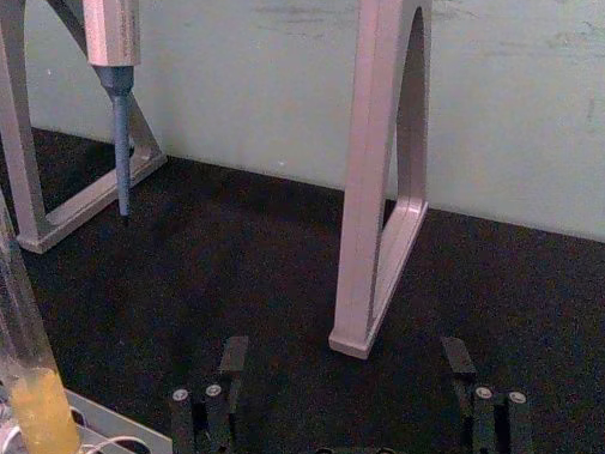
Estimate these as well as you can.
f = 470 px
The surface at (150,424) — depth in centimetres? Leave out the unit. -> 27.4
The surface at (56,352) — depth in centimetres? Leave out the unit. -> 31.8
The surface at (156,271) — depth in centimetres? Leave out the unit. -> 37.4
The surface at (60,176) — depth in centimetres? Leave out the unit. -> 49.6
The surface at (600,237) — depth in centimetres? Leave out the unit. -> 37.0
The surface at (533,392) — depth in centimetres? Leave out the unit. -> 27.0
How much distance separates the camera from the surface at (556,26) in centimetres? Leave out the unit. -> 30.0
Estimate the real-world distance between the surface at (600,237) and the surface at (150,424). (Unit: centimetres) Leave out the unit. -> 35.6
